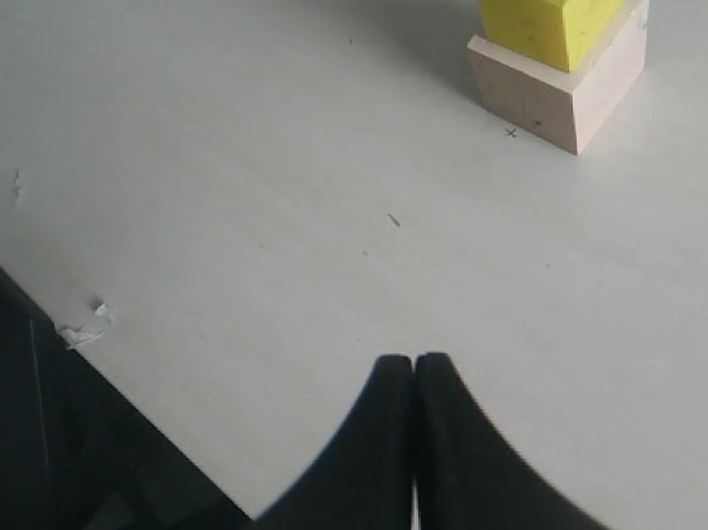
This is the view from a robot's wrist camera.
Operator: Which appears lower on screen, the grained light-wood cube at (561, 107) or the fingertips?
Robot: The fingertips.
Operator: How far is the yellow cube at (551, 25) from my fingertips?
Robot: 0.282 meters.
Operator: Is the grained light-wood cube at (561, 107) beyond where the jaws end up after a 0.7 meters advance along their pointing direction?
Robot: No.
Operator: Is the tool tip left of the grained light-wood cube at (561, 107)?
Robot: Yes.
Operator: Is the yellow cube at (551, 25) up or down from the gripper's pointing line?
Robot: Up.
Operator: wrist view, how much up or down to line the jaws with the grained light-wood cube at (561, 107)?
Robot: Up by 0.003 meters.
